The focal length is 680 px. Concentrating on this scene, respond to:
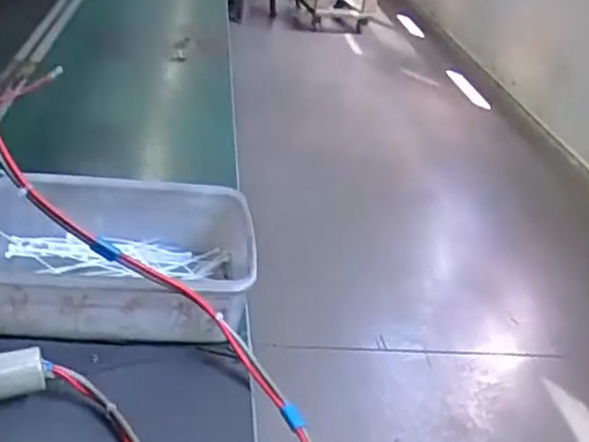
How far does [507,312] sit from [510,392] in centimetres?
37.5

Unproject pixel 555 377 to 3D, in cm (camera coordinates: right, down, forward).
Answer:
(66.3, 40.0, 176.6)

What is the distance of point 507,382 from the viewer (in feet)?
5.535

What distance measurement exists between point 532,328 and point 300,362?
2.404 ft

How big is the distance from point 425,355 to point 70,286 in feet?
4.529

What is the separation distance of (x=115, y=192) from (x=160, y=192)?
4.2 cm

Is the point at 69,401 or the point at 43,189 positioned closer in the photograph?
the point at 69,401

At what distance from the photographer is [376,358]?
168.7 cm

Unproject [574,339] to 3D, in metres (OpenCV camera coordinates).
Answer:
(0.745, 0.315, 1.851)

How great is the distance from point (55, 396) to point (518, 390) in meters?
1.424

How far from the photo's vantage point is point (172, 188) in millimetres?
622

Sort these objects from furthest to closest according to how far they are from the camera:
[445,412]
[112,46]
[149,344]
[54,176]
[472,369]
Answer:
[472,369]
[445,412]
[112,46]
[54,176]
[149,344]

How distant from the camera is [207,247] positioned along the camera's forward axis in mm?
655

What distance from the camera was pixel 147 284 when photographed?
49.3 centimetres

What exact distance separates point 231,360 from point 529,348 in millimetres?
1490

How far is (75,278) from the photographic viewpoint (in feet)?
1.600

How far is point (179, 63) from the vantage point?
1265mm

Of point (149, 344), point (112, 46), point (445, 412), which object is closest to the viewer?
point (149, 344)

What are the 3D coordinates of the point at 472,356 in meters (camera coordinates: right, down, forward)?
(0.461, 0.351, 1.783)

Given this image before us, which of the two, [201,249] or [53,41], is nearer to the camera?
[201,249]

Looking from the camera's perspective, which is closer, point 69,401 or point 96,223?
point 69,401

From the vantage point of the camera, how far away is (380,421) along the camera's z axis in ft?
4.868

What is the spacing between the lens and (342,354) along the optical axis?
165.8cm
